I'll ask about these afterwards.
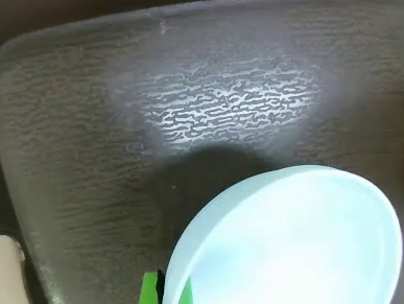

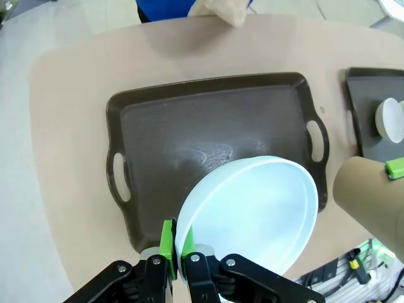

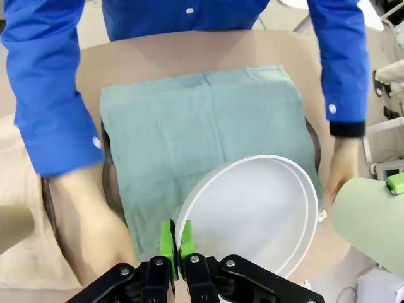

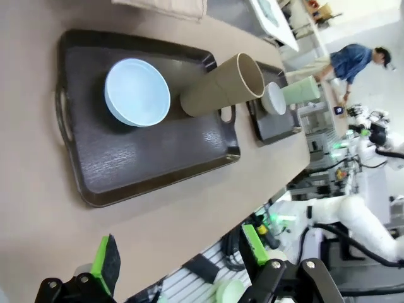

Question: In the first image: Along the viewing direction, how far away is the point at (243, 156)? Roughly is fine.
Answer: 18 cm

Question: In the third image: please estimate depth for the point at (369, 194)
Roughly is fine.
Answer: 15 cm

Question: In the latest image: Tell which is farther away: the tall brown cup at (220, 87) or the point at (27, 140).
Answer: The tall brown cup at (220, 87)

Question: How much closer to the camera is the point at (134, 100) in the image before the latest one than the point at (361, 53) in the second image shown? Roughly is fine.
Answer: 9 cm

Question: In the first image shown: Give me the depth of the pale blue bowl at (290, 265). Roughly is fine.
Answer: 16 cm

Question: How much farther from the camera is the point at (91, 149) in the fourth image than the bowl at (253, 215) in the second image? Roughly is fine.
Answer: 16 cm

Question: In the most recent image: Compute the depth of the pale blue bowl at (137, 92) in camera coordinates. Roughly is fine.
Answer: 36 cm

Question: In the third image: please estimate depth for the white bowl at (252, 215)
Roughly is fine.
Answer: 17 cm

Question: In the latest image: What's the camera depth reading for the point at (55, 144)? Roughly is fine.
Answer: 29 cm

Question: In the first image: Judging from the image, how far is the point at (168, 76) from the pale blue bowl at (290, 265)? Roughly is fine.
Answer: 10 cm

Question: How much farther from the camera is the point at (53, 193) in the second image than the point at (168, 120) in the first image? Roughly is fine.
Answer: 21 cm

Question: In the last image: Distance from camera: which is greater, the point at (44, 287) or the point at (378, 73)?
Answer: The point at (378, 73)

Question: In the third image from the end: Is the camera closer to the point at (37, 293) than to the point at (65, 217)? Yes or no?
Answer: No

